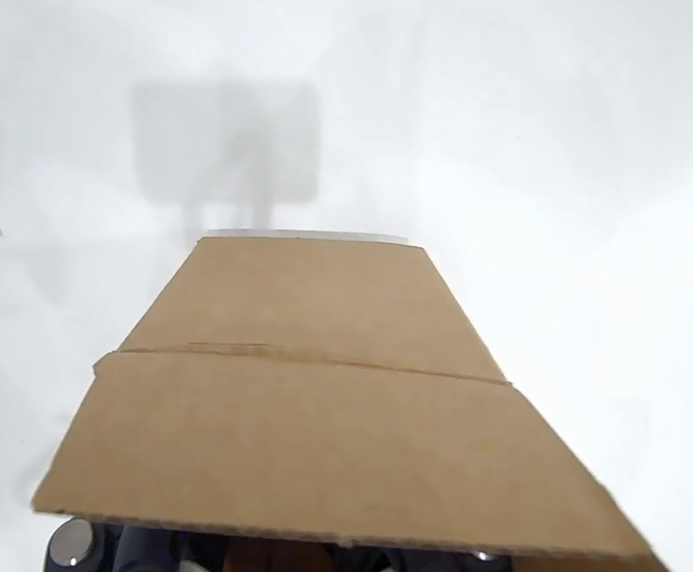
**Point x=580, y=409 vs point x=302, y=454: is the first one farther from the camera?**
yes

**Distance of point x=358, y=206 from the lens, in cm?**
16.6 cm

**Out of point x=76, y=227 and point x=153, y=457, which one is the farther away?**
point x=76, y=227

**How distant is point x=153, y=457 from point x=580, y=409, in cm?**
20.4 cm

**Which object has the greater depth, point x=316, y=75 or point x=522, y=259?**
point x=522, y=259

